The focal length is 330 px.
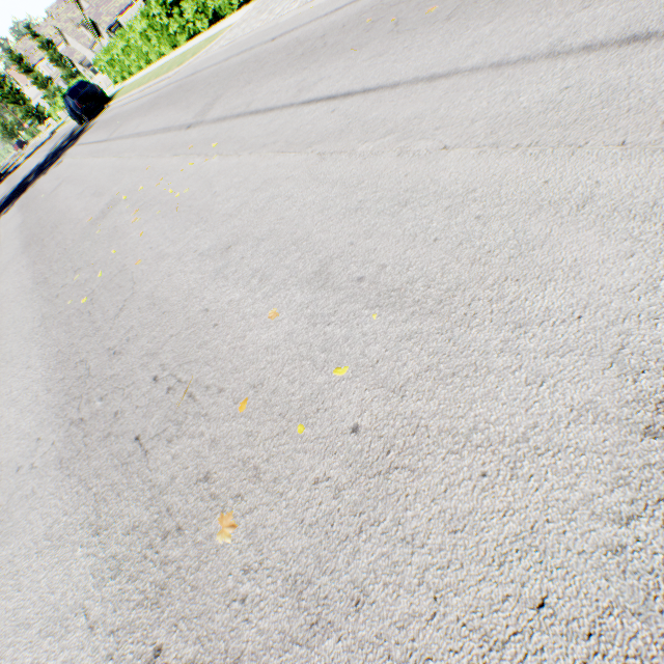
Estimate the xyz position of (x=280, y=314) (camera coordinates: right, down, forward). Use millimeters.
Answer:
(-339, -113, 2191)

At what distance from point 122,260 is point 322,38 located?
4569 mm

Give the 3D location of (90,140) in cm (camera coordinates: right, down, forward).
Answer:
(-1048, -832, 1443)

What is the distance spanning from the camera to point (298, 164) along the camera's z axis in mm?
3275

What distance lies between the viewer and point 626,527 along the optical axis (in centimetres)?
97

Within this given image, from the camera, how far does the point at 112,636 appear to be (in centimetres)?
155

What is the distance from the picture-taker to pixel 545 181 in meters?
1.75

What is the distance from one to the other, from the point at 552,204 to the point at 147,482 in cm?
269

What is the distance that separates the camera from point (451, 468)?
1.26 metres

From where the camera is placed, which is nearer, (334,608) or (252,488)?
(334,608)

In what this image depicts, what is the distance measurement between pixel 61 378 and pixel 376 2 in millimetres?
6390

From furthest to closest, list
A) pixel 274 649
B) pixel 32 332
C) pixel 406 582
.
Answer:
pixel 32 332
pixel 274 649
pixel 406 582

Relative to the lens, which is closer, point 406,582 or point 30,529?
point 406,582

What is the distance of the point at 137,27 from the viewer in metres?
17.0

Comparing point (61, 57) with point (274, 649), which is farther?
point (61, 57)

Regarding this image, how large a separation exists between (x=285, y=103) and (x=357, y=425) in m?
4.60

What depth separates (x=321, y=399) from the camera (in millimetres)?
1708

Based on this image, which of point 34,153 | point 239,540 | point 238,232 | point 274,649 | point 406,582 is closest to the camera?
point 406,582

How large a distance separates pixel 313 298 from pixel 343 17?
225 inches

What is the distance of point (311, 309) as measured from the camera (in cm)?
208

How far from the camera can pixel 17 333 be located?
474 cm

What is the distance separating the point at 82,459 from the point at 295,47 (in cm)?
687

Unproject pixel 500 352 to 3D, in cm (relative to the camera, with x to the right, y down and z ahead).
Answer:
(71, 9, 140)
